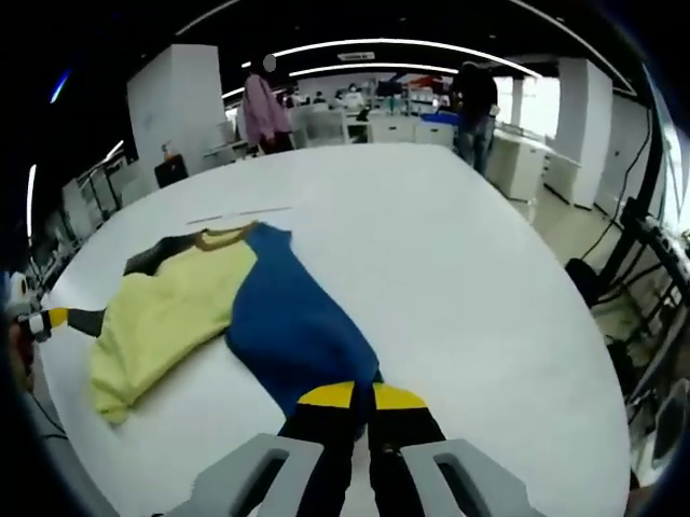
[request] Depth comparison between the point at (499, 236) and the point at (374, 291): which is farther?
[reply] The farther one is the point at (499, 236).
[request] Depth comparison between the white table located at (431, 248) and the point at (198, 247): which is farther?
[reply] The farther one is the point at (198, 247).
[request] Depth comparison between the point at (258, 109) and the point at (243, 360): which is farther?
[reply] The farther one is the point at (258, 109).
[request] Depth comparison between the point at (394, 333) and the point at (510, 184): which is farther?
[reply] The farther one is the point at (510, 184).
